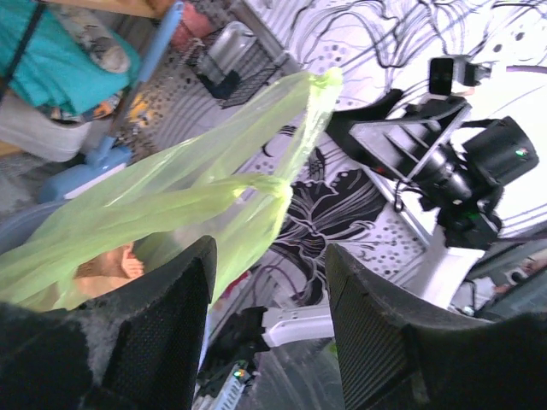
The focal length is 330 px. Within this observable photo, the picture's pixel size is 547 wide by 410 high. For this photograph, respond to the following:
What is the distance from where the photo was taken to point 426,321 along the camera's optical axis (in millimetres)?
64

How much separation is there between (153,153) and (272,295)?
525 millimetres

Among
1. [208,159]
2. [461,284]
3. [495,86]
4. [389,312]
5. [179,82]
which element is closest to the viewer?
[389,312]

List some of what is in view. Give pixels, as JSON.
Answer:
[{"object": "bag", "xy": [172, 196]}]

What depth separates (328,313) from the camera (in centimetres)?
65.3

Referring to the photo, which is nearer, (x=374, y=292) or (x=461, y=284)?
(x=374, y=292)

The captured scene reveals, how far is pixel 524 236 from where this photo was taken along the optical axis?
29.45 inches

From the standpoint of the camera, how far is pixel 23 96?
0.468m

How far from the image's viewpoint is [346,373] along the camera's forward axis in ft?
0.330

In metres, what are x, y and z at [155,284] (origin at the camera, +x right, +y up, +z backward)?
(-0.032, -0.020, -0.091)

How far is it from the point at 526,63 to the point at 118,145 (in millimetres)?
882

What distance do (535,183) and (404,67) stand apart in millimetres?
374

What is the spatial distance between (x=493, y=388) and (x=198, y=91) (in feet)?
3.123

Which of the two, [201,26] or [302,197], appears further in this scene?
[302,197]

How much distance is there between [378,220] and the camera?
0.857 m

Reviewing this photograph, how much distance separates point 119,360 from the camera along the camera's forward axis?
58mm

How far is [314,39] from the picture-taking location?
2.458 ft

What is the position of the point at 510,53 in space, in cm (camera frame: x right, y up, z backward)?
(46.2, 30.6, -63.8)
